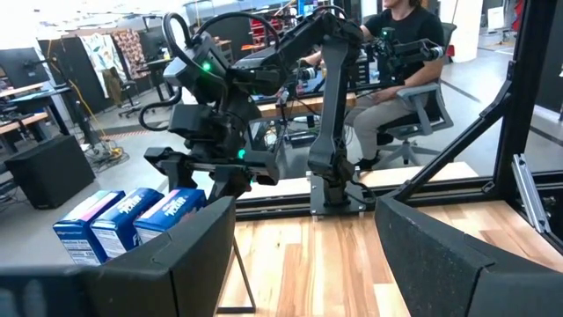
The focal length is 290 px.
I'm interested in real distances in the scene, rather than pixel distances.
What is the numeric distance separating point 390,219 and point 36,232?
132.36 inches

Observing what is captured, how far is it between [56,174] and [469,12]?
6.057 metres

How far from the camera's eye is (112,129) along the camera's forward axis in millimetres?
5084

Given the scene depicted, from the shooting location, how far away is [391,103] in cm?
173.3

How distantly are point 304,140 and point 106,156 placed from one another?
2.894 metres

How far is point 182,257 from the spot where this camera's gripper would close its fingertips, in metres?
0.056

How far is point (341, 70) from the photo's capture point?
575 millimetres

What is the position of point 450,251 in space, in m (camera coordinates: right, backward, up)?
(0.039, -0.065, -0.021)

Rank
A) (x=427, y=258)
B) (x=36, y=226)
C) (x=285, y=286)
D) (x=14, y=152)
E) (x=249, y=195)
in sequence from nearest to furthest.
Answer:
1. (x=427, y=258)
2. (x=285, y=286)
3. (x=249, y=195)
4. (x=36, y=226)
5. (x=14, y=152)

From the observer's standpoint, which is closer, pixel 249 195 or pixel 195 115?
pixel 195 115

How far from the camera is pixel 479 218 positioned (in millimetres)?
582

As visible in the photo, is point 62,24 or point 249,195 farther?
point 62,24

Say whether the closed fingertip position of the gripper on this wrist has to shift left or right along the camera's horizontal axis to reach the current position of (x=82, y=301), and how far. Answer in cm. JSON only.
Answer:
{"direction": "left", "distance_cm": 3.7}

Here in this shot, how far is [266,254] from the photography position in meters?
0.598

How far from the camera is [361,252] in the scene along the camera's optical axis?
1.835 feet

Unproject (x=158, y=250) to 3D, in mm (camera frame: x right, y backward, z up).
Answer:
(-29, -65, -21)

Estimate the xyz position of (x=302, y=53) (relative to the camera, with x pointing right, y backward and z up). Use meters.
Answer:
(0.032, -0.484, 0.183)

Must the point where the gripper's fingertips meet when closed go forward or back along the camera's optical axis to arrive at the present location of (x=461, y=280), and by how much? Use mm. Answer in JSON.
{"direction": "back", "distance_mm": 47}

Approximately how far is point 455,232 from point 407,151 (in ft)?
7.399

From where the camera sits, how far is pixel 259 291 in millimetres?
518

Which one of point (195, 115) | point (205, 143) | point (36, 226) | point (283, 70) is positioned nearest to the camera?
point (195, 115)

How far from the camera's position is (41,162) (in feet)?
9.000

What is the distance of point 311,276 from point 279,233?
0.144 metres

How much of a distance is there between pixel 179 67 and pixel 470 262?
360mm

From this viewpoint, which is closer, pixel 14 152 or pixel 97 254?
pixel 97 254

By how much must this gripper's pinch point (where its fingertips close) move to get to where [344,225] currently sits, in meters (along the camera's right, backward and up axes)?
(0.127, -0.528, -0.126)

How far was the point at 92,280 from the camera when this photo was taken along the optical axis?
0.126ft
